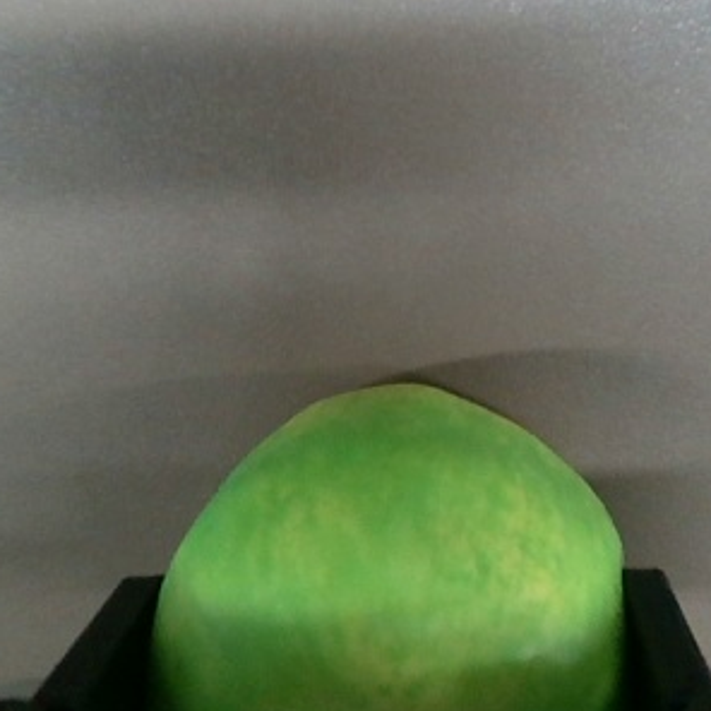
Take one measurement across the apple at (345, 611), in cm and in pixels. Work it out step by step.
Real span ≈ 6.8 cm
Opposite edges: (157, 611), (620, 611)
Span in the image = 620 - 157 = 463 px
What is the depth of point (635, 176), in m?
0.16
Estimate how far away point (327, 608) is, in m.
0.12
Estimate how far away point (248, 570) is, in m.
0.13
